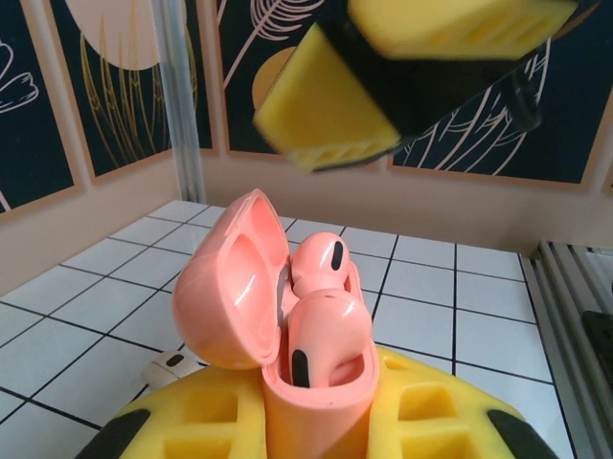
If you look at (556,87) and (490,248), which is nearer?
(556,87)

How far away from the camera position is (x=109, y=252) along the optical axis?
638mm

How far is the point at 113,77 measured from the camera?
2.150 feet

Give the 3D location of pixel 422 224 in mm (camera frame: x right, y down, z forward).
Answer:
(231, -14, 739)

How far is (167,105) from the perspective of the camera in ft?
2.595

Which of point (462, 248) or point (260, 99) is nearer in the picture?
point (462, 248)

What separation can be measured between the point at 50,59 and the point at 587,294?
84.6 cm

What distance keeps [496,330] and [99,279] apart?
1.836ft

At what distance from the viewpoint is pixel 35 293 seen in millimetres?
536

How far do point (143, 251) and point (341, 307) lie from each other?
2.101 ft

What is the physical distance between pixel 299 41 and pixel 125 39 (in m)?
0.309

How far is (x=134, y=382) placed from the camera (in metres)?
0.395

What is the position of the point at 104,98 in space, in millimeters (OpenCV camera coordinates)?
(-343, -228, 644)

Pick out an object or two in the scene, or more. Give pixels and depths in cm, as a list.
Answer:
- salmon-pink charging case (322, 402): 6.1 cm

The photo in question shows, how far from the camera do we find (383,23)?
79 mm

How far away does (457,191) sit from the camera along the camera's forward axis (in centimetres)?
69.5

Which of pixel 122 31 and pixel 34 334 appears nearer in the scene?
pixel 34 334

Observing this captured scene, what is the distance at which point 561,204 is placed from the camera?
2.108 ft
